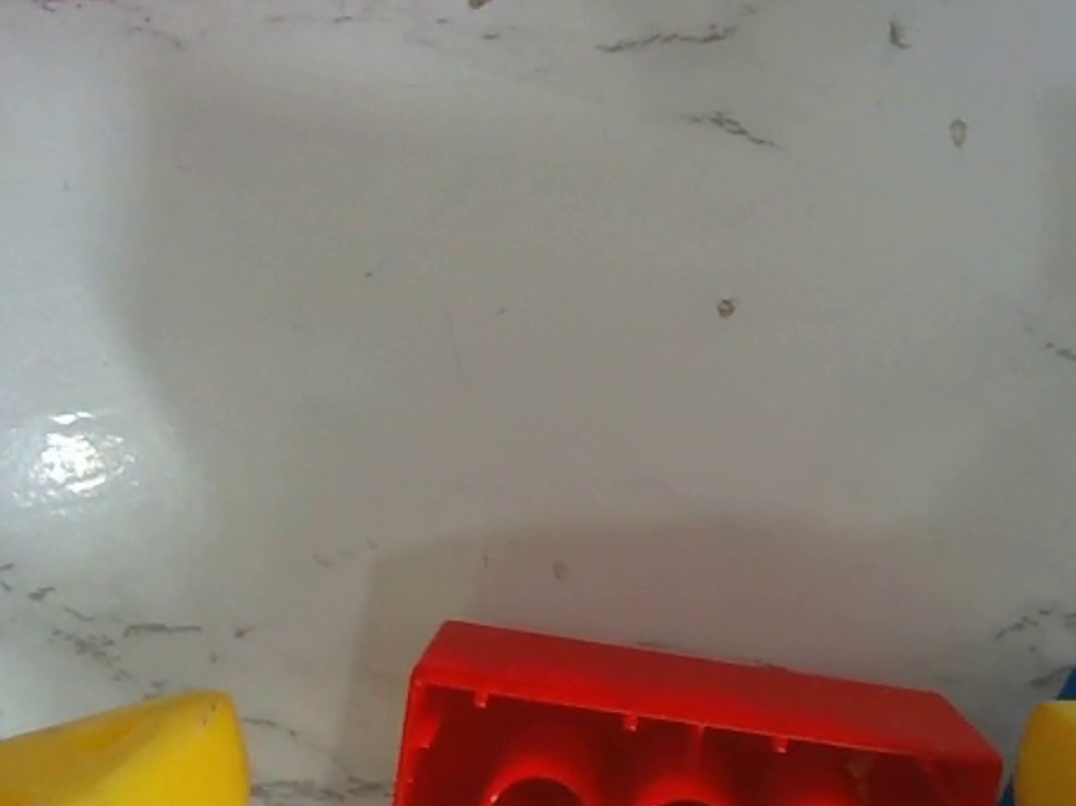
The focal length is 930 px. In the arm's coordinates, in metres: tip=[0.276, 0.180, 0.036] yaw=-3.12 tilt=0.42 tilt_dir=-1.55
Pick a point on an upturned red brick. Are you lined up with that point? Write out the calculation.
Upturned red brick: at (688, 797)
Spot straight below the gripper: (634, 711)
Error right in the picture ≈ 0.006 m
Error up in the picture ≈ -0.008 m
Picture right, in the arm's axes = (cos(yaw), sin(yaw)) = (cos(-3.12), sin(-3.12)) = (-1.000, -0.022)
Picture up, in the arm's axes = (-sin(yaw), cos(yaw)) = (0.022, -1.000)
Move = error right × picture right + error up × picture up = 0.006 × (-1.000, -0.022) + (-0.008) × (0.022, -1.000) = (-0.006, 0.008) m
Goal = tip + move = (0.276, 0.180) + (-0.006, 0.008) = (0.270, 0.188) m
Length of the move = √((-0.006)² + 0.008²) = 0.010 m
Lined up (within 0.02 m)? 0.010 < 0.02, so yes
